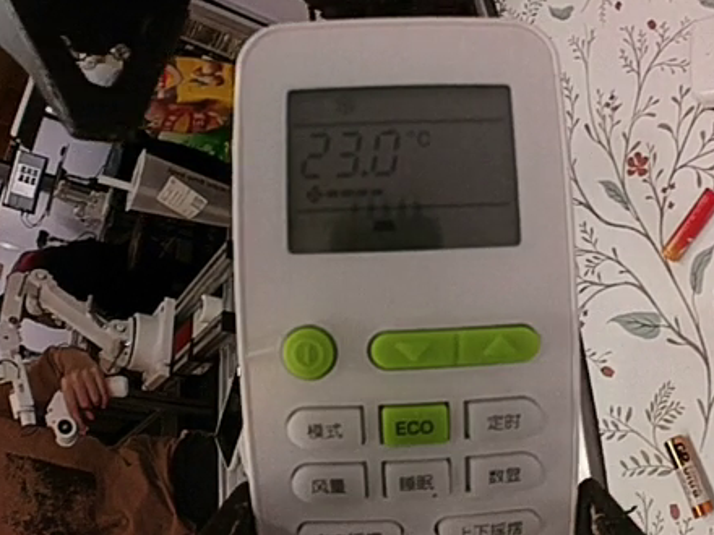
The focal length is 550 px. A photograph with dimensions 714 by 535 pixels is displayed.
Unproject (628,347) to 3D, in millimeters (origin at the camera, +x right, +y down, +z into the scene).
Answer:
(146, 46, 273)

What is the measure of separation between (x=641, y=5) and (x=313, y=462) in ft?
1.153

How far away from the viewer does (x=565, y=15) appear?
359 millimetres

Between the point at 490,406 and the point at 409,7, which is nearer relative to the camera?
the point at 490,406

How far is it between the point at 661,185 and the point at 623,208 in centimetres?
2.7

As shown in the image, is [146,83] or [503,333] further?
[146,83]

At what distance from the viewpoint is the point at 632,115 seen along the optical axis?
29.8cm

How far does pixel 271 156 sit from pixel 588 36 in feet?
1.103

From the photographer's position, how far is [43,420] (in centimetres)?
87.4

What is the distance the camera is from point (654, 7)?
29.2 cm

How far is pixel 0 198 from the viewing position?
124.19 inches

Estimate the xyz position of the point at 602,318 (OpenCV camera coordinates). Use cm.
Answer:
(13.8, 3.0, 29.1)

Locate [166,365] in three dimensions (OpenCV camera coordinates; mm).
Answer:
(-345, 179, 957)

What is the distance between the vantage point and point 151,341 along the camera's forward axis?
0.977m

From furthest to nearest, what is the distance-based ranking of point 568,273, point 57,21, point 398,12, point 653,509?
point 398,12 > point 653,509 > point 57,21 > point 568,273

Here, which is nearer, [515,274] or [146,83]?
[515,274]

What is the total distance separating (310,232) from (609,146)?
0.925ft

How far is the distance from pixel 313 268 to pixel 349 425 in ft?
0.085

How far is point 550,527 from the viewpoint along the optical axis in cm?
8.4

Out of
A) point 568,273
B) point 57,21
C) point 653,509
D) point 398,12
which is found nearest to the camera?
point 568,273

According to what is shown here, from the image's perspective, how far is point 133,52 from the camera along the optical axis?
14.3 cm

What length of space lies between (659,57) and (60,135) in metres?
3.766

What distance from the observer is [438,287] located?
0.085 m
